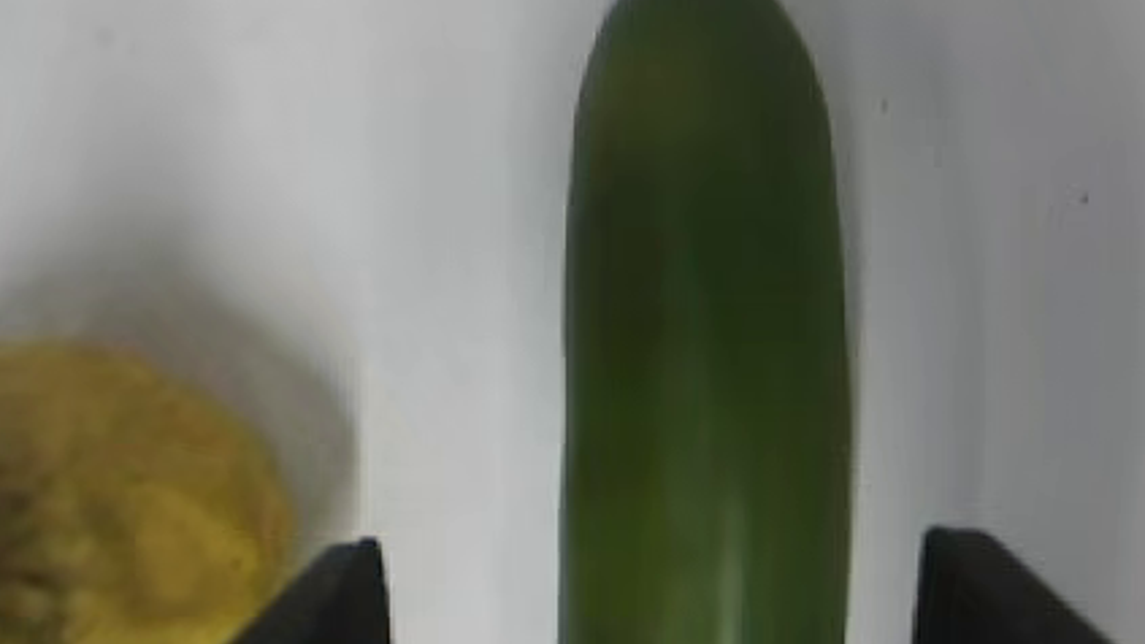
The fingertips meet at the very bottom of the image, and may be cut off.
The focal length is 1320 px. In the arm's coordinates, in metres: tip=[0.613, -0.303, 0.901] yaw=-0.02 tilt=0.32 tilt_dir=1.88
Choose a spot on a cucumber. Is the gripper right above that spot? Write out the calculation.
Cucumber: at (705, 428)
Going straight down, the gripper lands at: (687, 482)
Gap right in the picture: about 0.003 m
Gap up in the picture: about 0.007 m
Picture right, in the arm's axes = (cos(yaw), sin(yaw)) = (cos(-0.02), sin(-0.02)) = (1.000, -0.020)
Picture up, in the arm's axes = (-sin(yaw), cos(yaw)) = (0.020, 1.000)
Move = gap right * picture right + gap up * picture up = 0.003 * (1.000, -0.020) + 0.007 * (0.020, 1.000) = (0.003, 0.007) m
Goal = tip + move = (0.613, -0.303) + (0.003, 0.007) = (0.616, -0.296) m
Distance to move = sqrt(0.003^2 + 0.007^2) = 0.008 m
Lined up (within 0.02 m)? 0.008 < 0.02, so yes
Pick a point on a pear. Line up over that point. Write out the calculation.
Pear: at (50, 553)
Going straight down, the gripper lands at: (687, 482)
Gap right in the picture: about -0.081 m
Gap up in the picture: about -0.008 m
Picture right, in the arm's axes = (cos(yaw), sin(yaw)) = (cos(-0.02), sin(-0.02)) = (1.000, -0.020)
Picture up, in the arm's axes = (-sin(yaw), cos(yaw)) = (0.020, 1.000)
Move = gap right * picture right + gap up * picture up = -0.081 * (1.000, -0.020) + (-0.008) * (0.020, 1.000) = (-0.081, -0.006) m
Goal = tip + move = (0.613, -0.303) + (-0.081, -0.006) = (0.532, -0.309) m
Distance to move = sqrt((-0.081)^2 + (-0.006)^2) = 0.081 m
Lined up before moving (within 0.02 m)? 0.081 >= 0.02, so no
